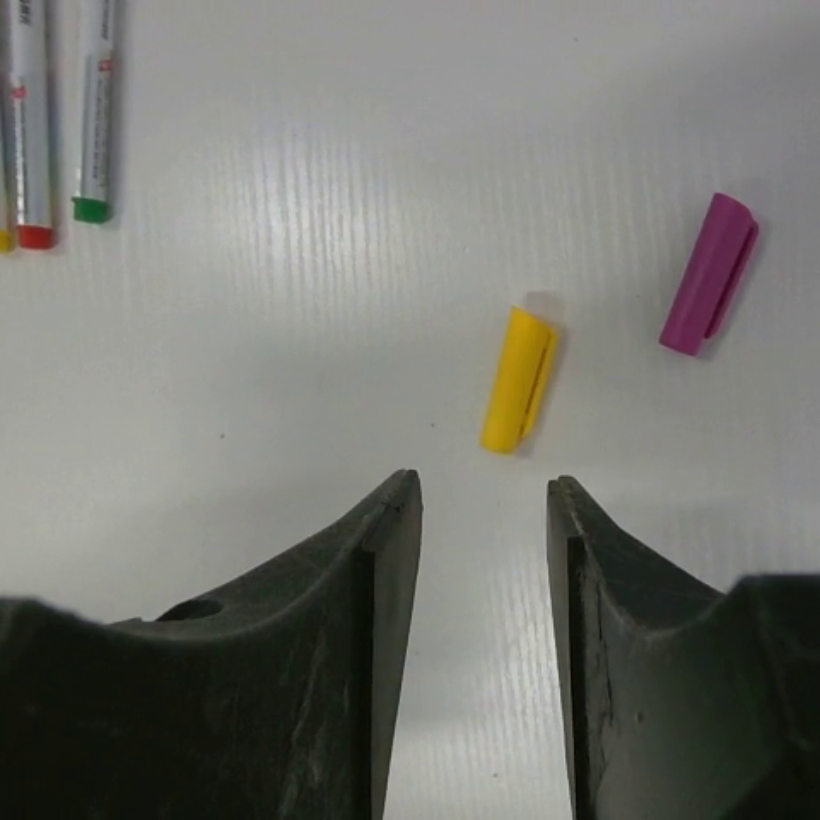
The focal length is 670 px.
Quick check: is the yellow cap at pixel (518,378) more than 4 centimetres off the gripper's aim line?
No
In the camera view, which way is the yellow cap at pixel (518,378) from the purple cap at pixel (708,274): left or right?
left
